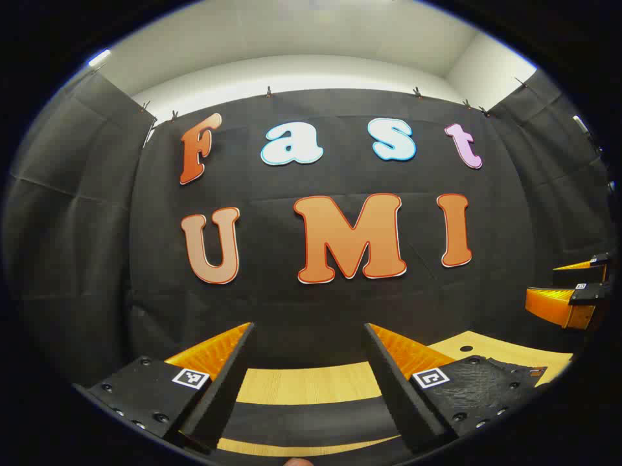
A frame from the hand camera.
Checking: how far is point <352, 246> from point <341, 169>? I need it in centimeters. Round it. 35 cm
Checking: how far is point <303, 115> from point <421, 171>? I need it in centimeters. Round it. 63 cm
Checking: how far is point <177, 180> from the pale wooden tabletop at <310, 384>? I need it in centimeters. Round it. 115 cm
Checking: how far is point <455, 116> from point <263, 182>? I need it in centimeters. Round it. 114 cm
